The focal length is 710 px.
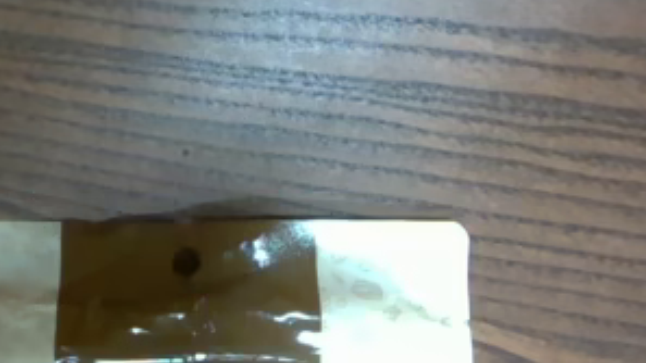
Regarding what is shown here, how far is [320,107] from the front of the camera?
195 millimetres

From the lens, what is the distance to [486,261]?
218 mm

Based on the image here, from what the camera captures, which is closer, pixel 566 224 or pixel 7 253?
pixel 7 253

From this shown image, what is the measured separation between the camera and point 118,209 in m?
0.186

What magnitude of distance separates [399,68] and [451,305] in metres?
0.070

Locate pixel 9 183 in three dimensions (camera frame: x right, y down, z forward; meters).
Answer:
(-0.083, 0.001, 0.177)

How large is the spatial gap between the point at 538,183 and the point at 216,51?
99mm

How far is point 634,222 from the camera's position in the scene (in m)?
0.227

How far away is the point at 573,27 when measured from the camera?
20.8cm

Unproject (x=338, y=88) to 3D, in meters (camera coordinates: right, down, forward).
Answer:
(0.003, -0.025, 0.195)

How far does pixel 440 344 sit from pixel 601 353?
2.08 inches

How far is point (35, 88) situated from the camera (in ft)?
0.569

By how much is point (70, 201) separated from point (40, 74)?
35 mm

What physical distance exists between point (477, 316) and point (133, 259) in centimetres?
10.3

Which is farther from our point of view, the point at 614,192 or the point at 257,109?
the point at 614,192

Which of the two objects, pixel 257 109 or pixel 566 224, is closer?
pixel 257 109

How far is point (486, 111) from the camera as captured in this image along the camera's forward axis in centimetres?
20.7

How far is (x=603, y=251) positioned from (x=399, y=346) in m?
0.067

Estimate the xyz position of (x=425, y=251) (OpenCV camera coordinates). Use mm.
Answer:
(27, 19, 208)

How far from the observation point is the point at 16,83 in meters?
0.172

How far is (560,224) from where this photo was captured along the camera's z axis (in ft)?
0.724
